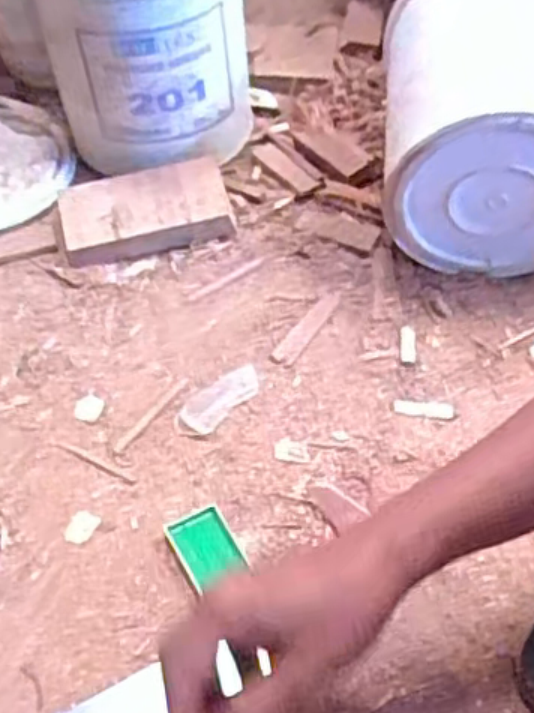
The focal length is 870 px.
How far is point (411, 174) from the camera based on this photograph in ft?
2.208

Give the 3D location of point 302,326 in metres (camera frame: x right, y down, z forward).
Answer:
(0.030, -0.023, 0.733)

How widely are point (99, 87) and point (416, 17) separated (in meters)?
0.265

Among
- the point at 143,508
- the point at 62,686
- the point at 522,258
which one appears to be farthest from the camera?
the point at 522,258

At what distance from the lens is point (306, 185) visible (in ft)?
2.766

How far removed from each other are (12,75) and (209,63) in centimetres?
29.4

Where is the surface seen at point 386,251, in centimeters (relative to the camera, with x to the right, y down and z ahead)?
(10.6, -9.0, 78.2)

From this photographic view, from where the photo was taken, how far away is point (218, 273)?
0.775 m

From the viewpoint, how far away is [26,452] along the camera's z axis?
25.82 inches

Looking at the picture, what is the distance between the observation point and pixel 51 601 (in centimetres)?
57.3

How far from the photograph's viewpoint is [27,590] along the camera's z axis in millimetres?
579

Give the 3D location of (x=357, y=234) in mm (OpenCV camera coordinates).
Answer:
(82, -106, 799)

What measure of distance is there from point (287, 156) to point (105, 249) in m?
0.214

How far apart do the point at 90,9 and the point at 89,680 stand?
0.502 metres

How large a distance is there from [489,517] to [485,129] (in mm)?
343

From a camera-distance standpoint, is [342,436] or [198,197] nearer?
[342,436]

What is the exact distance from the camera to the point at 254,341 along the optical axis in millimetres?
722

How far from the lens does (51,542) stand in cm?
60.5

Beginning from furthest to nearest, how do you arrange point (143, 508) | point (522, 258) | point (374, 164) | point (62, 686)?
point (374, 164)
point (522, 258)
point (143, 508)
point (62, 686)

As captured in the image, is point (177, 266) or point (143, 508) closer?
point (143, 508)

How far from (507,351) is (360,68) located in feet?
1.235

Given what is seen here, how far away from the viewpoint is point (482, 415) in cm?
66.6
